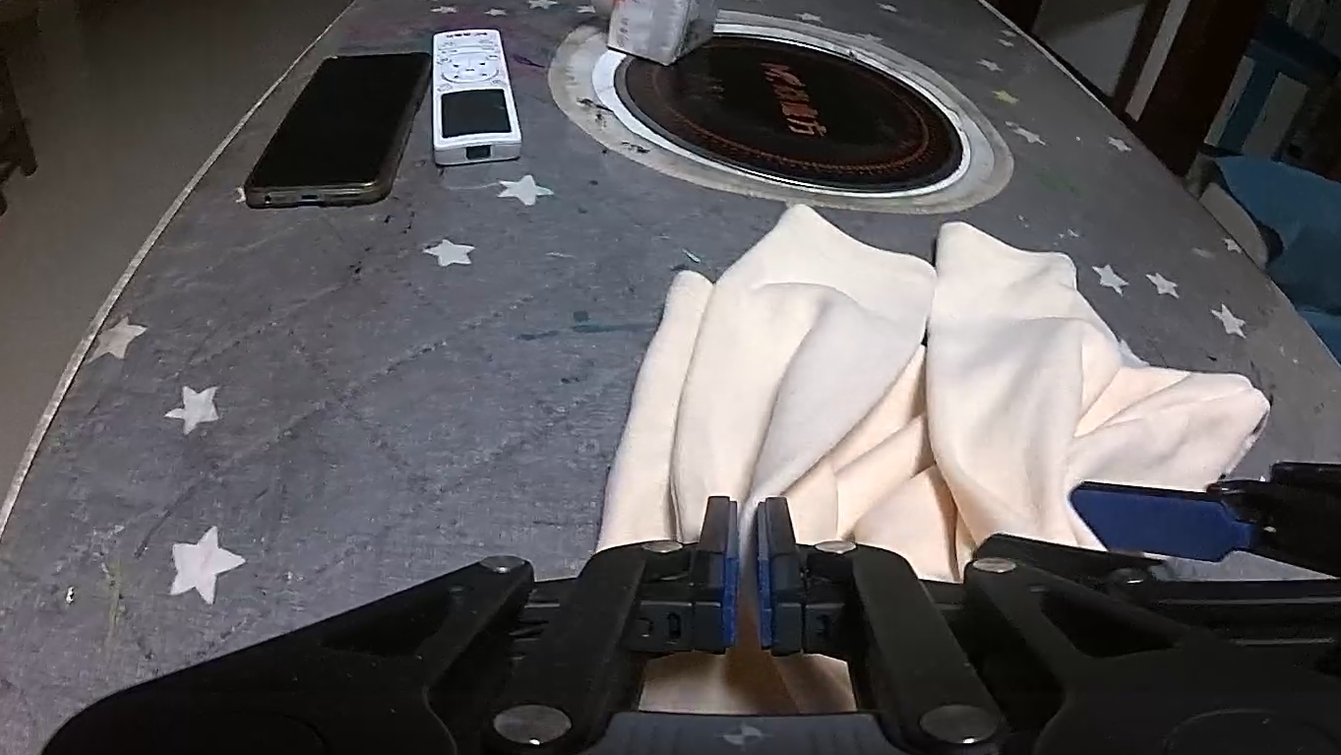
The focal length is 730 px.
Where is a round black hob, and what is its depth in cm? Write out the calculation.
Position in the image: (771, 108)
Endpoints: (619, 70), (963, 156)
Size in pixels = √((963 − 619)² + (156 − 70)²) = 355 px
True size ≈ 23.5 cm
Depth = focal length × true size / size in pixels = 730 × 23.5 / 355 = 48.3 cm
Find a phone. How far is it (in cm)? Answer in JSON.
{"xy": [335, 149], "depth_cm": 31.9}
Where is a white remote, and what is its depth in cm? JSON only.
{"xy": [471, 91], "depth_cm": 37.0}
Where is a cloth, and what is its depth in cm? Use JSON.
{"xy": [793, 375], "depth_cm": 24.2}
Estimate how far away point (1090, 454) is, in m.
0.225
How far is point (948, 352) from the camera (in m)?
0.266
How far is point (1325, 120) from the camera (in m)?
2.512
